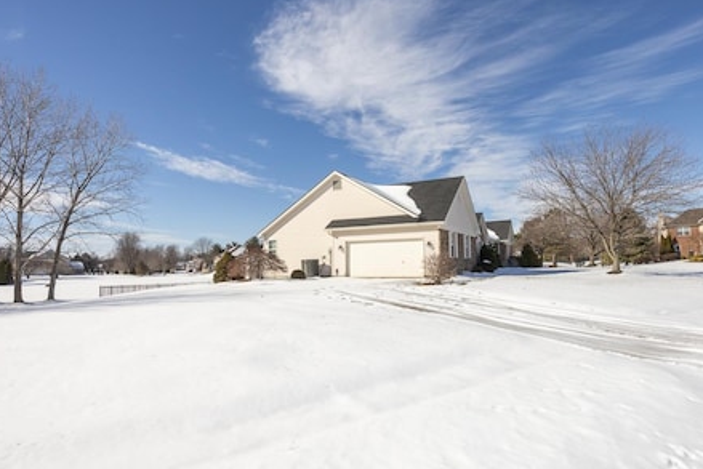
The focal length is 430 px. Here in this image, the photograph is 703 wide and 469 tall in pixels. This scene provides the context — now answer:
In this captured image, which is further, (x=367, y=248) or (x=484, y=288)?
(x=367, y=248)

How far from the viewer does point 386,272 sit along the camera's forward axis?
24506mm

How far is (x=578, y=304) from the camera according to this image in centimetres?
1336

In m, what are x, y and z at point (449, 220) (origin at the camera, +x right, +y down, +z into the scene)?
(5.87, -0.82, 24.98)

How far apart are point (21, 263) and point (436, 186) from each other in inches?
887

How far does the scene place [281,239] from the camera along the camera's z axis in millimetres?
29102

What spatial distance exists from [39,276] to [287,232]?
2716 inches

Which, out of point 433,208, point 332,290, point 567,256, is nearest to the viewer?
point 332,290

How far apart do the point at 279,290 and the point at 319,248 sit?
989 centimetres

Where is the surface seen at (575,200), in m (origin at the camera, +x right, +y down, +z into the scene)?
(12.52, -1.85, 22.72)

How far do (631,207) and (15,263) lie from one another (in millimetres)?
30460

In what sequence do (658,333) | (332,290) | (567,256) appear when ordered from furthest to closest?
(567,256) > (332,290) > (658,333)

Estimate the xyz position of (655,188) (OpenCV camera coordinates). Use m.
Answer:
(15.90, -2.41, 20.82)

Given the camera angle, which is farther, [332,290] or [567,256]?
[567,256]

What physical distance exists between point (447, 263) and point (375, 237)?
6325mm

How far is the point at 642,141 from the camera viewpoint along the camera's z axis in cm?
2116

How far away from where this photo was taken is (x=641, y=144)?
21176mm

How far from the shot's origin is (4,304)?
800 inches

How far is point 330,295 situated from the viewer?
14.6 metres

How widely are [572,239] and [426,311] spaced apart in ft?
97.4

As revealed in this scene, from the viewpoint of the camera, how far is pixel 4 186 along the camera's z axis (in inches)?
847

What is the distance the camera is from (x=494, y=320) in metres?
10.4

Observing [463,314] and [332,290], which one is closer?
[463,314]
